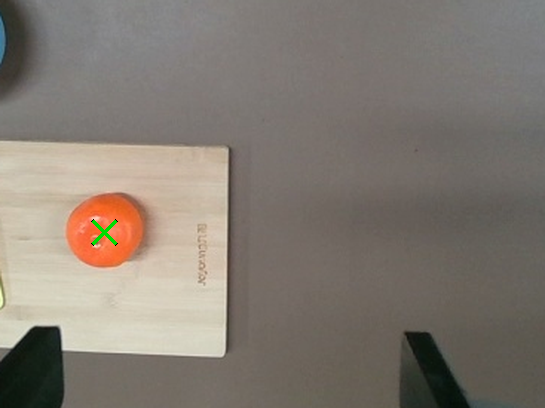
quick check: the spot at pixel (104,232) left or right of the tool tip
left
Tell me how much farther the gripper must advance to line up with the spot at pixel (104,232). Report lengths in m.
0.400
